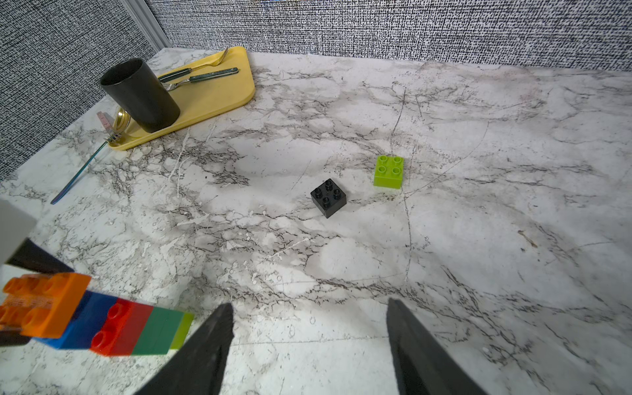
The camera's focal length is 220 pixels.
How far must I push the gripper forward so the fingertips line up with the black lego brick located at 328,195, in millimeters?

179

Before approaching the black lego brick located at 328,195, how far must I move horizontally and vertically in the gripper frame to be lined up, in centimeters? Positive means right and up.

[2.2, -3.7]

